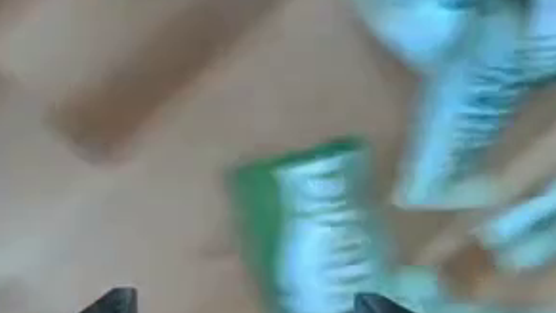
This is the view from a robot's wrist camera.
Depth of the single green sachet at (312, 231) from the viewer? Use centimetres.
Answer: Estimated at 17.3 cm.
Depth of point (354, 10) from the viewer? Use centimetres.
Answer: Estimated at 17.0 cm.
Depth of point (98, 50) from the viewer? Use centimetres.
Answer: Estimated at 15.6 cm.
